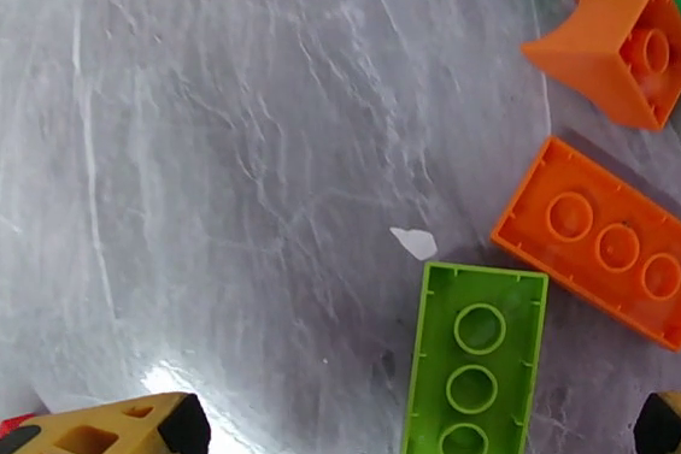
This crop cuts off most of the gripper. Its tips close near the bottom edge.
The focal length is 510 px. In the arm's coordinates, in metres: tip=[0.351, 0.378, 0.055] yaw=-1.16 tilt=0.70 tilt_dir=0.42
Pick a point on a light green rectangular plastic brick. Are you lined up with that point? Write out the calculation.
Light green rectangular plastic brick: pixel (480, 314)
Going straight down, the gripper lands at: (428, 395)
Gap right in the picture ~ 0.013 m
Gap up in the picture ~ 0.022 m
Picture right, in the arm's axes = (cos(yaw), sin(yaw)) = (cos(-1.16), sin(-1.16)) = (0.399, -0.917)
Picture up, in the arm's axes = (-sin(yaw), cos(yaw)) = (0.917, 0.399)
Move = gap right * picture right + gap up * picture up = 0.013 * (0.399, -0.917) + 0.022 * (0.917, 0.399) = (0.025, -0.003) m
Goal = tip + move = (0.351, 0.378) + (0.025, -0.003) = (0.376, 0.375) m
Distance to move = sqrt(0.025**2 + (-0.003)**2) = 0.025 m
Lined up (within 0.02 m)? 0.025 >= 0.02, so no
